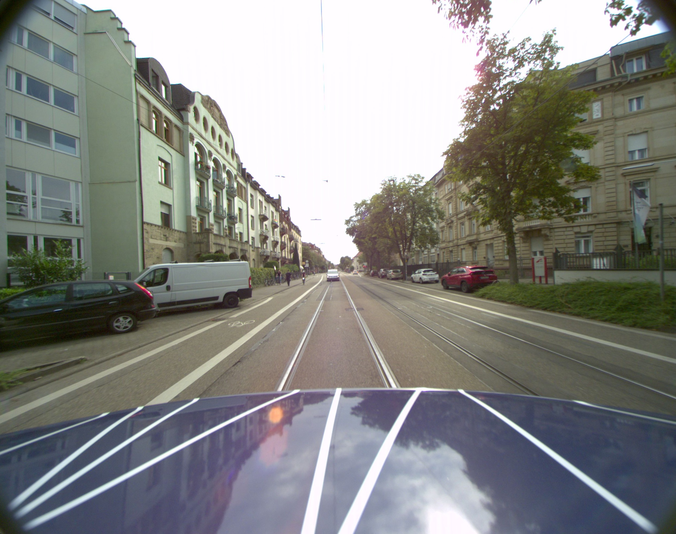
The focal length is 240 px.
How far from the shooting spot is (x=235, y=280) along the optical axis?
11.2 meters

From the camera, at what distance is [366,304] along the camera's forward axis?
37.6 ft

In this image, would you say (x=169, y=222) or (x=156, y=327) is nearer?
(x=156, y=327)

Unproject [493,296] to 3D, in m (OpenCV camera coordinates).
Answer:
(7.63, 1.30, 11.74)

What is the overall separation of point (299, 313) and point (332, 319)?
205 centimetres

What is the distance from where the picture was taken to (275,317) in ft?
29.8

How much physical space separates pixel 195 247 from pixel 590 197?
34.9 metres

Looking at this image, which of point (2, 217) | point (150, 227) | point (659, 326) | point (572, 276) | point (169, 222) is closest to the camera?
point (659, 326)

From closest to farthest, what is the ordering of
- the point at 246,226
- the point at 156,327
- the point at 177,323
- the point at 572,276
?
the point at 156,327, the point at 177,323, the point at 572,276, the point at 246,226

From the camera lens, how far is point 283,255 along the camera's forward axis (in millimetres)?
59382

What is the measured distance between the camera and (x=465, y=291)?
14473 millimetres

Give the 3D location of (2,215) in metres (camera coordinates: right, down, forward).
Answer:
(-13.81, -2.23, 9.75)

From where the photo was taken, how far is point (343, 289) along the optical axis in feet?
68.7

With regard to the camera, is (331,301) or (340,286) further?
(340,286)

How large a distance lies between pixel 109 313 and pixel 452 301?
13566mm

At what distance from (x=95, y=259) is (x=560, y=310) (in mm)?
25468

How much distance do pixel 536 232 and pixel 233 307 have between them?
87.9 feet

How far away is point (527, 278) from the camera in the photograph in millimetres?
22025

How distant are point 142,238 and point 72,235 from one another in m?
3.78

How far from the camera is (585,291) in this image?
26.1 ft

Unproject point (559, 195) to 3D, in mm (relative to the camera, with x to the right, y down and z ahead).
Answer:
(10235, -3452, 11053)

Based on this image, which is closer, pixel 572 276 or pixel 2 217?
pixel 2 217

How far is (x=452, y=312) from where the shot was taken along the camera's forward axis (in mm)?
8996
